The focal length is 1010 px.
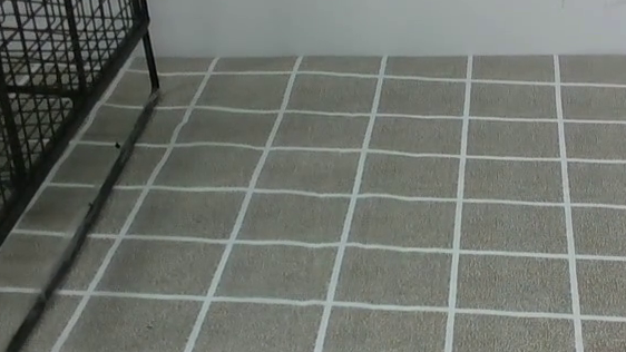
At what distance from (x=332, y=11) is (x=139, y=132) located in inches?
5.22

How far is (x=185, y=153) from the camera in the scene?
522 millimetres

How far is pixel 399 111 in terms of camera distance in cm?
54.2

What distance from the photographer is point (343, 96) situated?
56.0 centimetres

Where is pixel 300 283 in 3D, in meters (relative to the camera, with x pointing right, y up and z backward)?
(-0.005, -0.045, -0.424)

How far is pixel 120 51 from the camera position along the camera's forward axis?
52.2 cm

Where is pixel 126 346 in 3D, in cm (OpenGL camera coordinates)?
(-7.2, -6.7, -39.6)

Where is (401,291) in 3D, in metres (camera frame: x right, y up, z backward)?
(0.037, -0.048, -0.414)

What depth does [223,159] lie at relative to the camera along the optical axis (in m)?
0.513

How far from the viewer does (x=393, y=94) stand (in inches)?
22.02

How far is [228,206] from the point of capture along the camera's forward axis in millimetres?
477

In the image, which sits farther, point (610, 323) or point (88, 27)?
point (88, 27)

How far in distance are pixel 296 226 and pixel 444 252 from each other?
69 millimetres

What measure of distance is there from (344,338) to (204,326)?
5.7cm

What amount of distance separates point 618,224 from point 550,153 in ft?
0.221

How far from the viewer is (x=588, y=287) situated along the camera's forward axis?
0.407 m

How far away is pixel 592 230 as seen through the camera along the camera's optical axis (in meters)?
0.441

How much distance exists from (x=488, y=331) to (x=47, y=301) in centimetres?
18.2

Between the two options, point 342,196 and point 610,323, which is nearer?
point 610,323

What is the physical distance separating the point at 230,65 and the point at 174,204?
0.470 ft
